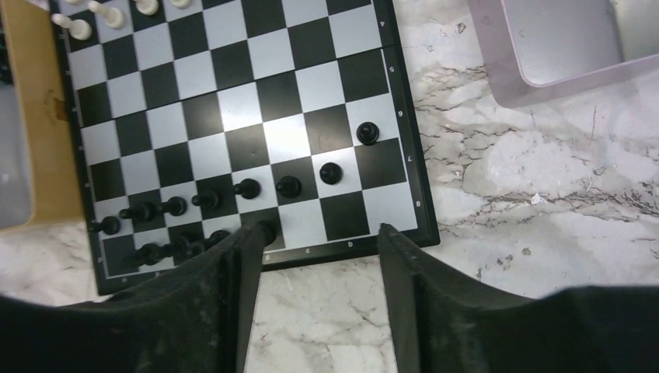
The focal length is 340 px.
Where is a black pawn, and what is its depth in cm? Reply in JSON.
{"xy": [108, 225], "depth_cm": 27.1}
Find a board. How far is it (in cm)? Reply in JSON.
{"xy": [225, 92], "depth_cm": 25.6}
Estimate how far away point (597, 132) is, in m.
0.23
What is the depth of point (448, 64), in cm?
24.3
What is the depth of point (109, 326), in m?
0.05
